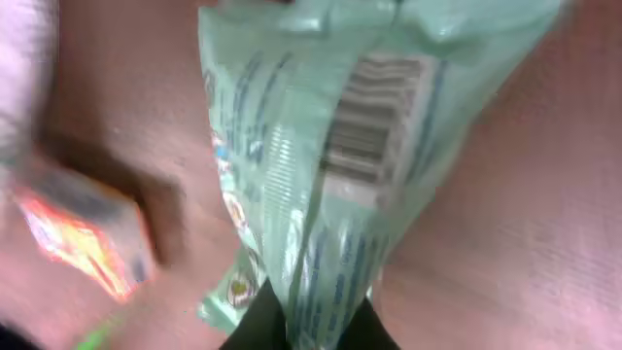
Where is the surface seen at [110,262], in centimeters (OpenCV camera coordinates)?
(-9.5, 4.3, 15.1)

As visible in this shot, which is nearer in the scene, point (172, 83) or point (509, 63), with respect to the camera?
point (509, 63)

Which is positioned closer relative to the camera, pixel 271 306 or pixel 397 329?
pixel 271 306

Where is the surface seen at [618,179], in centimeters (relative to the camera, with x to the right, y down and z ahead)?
(7.6, 0.1, 7.7)

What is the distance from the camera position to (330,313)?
0.067m

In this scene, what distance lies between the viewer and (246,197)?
8.4 cm

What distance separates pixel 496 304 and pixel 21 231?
12.67 inches

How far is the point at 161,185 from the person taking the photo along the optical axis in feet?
0.494

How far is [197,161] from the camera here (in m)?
0.134

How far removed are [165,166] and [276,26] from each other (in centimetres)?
8.7

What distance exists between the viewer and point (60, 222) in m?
0.147

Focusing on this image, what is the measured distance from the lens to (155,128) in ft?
0.449

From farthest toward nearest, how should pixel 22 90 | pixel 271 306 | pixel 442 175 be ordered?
1. pixel 22 90
2. pixel 442 175
3. pixel 271 306

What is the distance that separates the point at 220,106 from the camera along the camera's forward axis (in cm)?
8.5

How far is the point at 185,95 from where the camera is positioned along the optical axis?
0.402 ft

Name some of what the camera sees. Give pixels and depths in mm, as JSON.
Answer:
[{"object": "mint-green packet", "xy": [321, 185], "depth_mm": 67}]

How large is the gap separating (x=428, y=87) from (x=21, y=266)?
0.367m

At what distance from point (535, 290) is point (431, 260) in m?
0.031
